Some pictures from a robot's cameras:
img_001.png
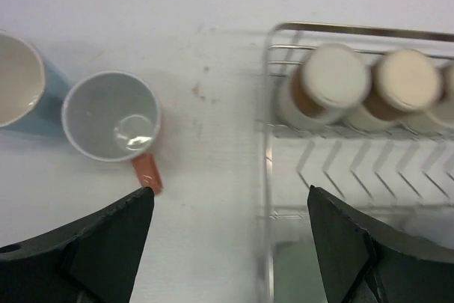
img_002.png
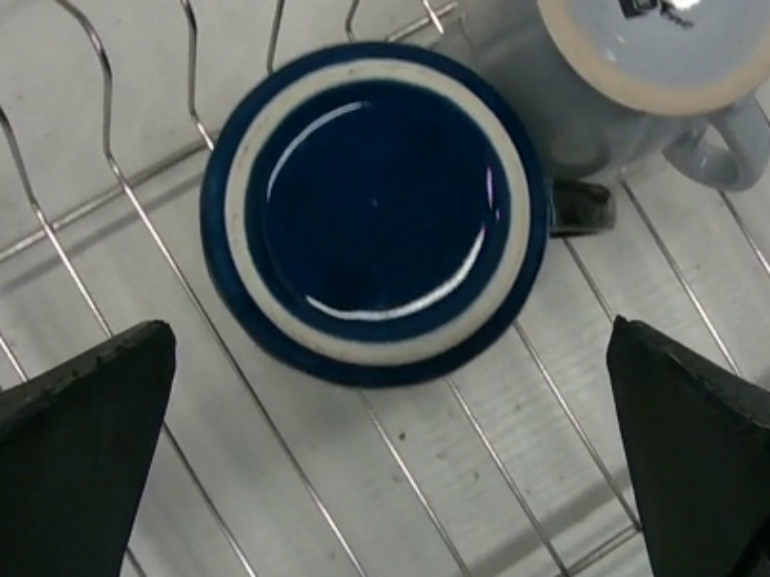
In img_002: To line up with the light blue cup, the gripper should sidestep right.
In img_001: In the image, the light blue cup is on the left.
